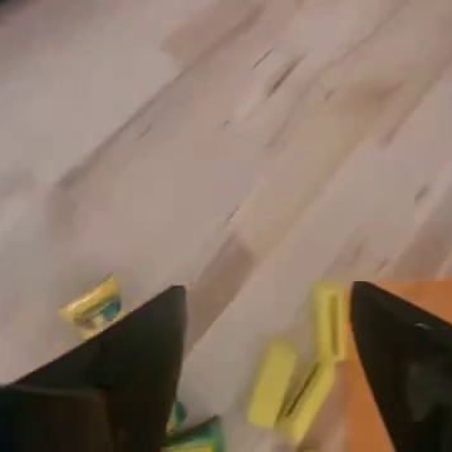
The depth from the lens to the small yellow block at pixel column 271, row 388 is 27.1 centimeters.
